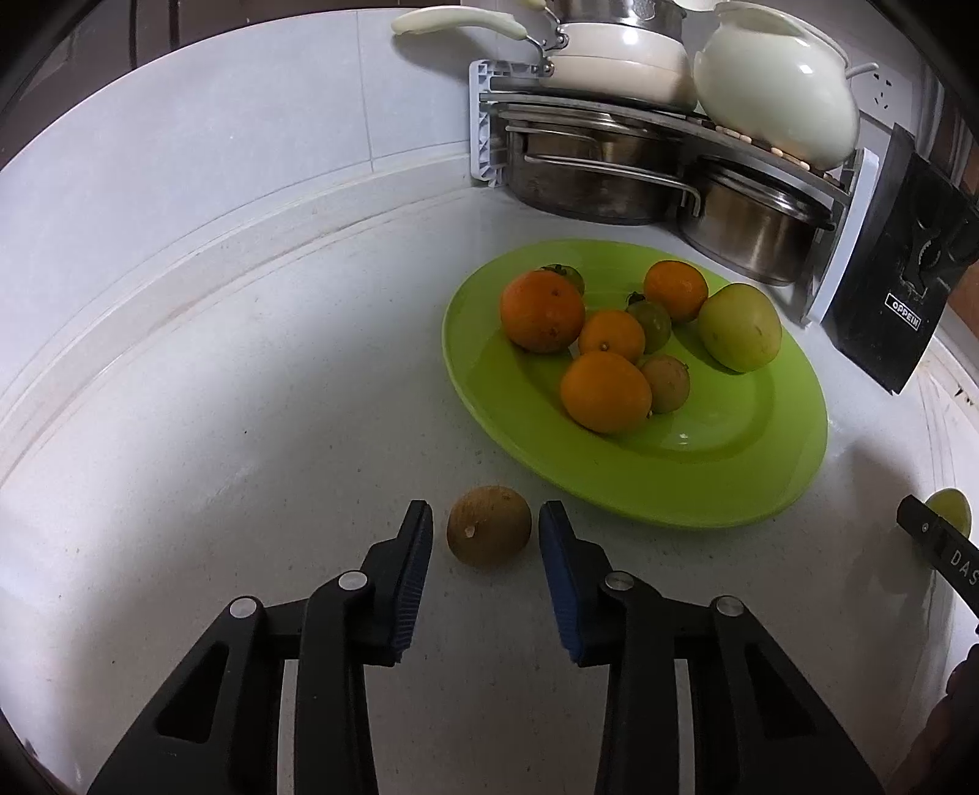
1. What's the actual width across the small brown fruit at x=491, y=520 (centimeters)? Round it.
3 centimeters
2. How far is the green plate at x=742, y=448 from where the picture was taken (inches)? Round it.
6 inches
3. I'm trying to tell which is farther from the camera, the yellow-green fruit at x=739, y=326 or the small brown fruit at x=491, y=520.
the yellow-green fruit
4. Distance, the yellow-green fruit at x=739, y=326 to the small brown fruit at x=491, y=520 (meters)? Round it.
0.16 meters
